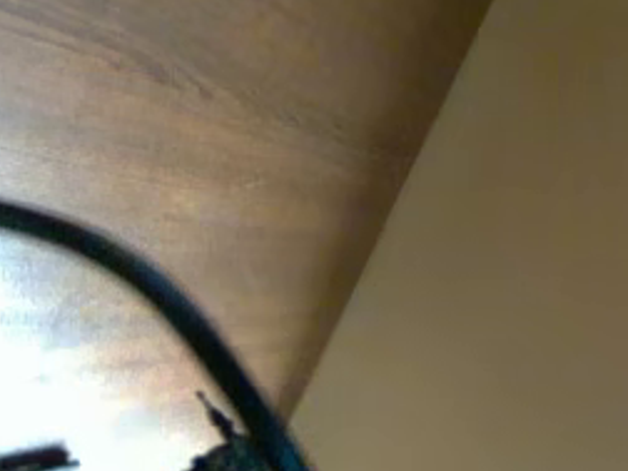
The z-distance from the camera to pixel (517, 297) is 87.9 cm.
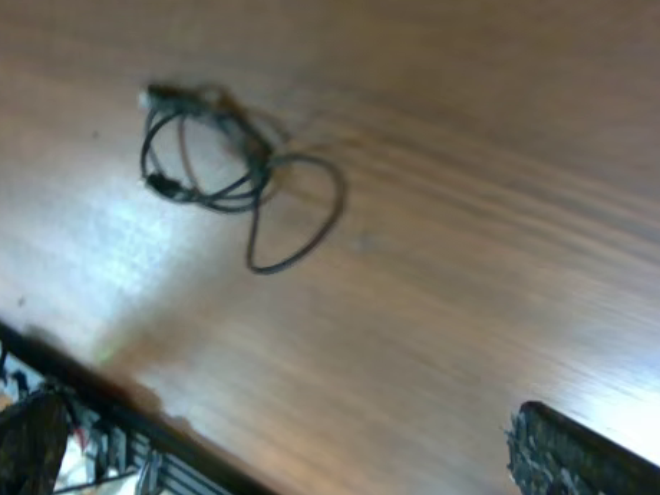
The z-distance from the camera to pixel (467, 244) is 27.9 cm.
